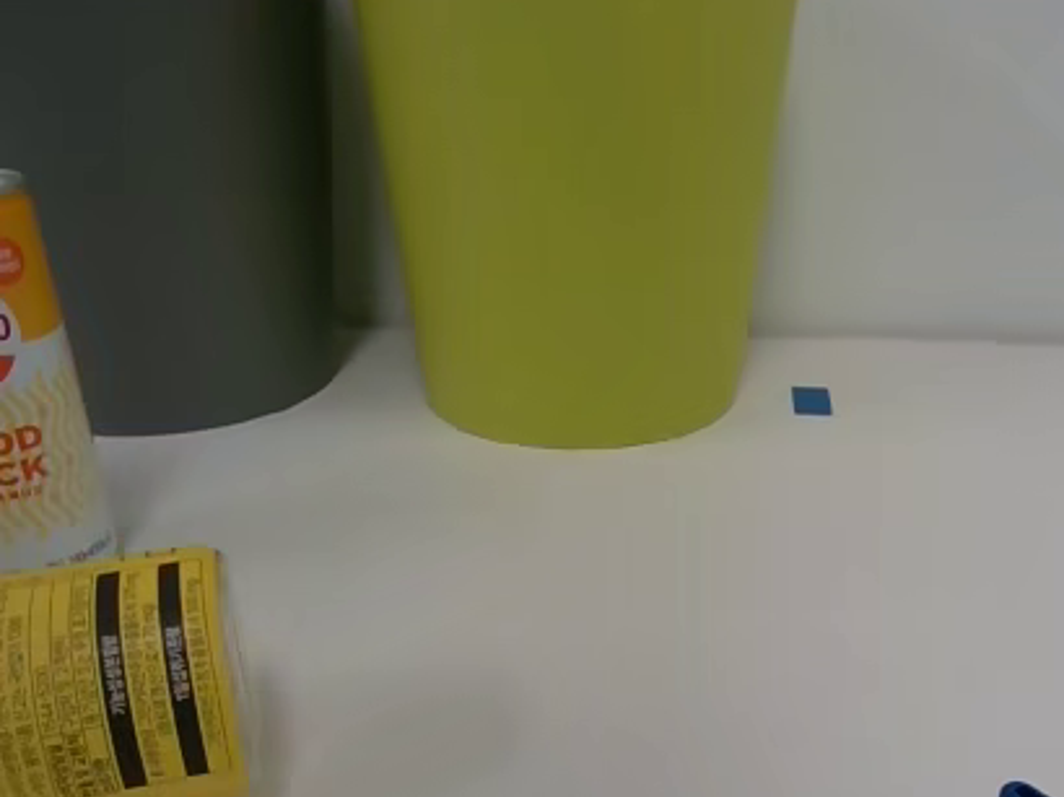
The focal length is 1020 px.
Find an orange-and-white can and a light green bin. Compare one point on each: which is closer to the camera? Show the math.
Orange-and-white can: at (40, 388), depth ~ 31.2 cm
Light green bin: at (577, 138), depth ~ 38.5 cm
Comparison: 31.2 < 38.5
Answer: orange-and-white can
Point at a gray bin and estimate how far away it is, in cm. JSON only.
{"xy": [159, 138], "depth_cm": 40.2}
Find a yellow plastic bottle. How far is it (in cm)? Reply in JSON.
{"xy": [118, 694], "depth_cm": 22.1}
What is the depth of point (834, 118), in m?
0.543
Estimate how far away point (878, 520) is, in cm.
39.9
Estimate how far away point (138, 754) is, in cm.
22.4
